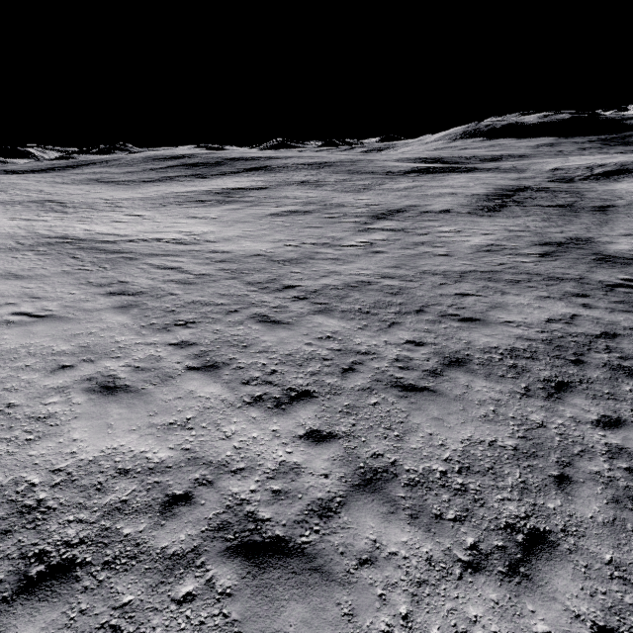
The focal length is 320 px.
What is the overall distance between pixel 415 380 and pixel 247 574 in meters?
4.83

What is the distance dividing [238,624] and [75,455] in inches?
130

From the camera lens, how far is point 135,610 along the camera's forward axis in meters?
3.28

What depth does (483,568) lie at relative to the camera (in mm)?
3969

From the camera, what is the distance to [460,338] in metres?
8.72

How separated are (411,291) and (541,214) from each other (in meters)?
18.7

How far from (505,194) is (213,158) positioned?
63.7 meters

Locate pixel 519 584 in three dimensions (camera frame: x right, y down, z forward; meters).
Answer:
(2.47, 3.25, 3.85)

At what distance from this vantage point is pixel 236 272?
41.5 feet

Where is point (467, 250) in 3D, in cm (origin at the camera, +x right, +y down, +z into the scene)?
(762, -333, 1600)

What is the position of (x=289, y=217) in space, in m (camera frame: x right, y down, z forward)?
(-2.06, -7.54, 24.00)

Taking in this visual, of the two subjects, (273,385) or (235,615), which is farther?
(273,385)

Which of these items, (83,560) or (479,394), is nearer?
(83,560)

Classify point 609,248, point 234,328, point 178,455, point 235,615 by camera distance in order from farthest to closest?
point 609,248 > point 234,328 > point 178,455 > point 235,615

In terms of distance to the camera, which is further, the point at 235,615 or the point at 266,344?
the point at 266,344

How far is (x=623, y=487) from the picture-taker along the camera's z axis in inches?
198

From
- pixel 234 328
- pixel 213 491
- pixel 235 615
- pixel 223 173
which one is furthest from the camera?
pixel 223 173

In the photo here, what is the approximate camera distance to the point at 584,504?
475cm

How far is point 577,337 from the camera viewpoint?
8.89m

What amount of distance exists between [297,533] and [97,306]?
27.7ft

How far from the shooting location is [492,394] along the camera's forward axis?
22.3 feet

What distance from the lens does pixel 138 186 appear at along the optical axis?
4422 cm

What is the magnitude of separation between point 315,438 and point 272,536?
1.71 meters
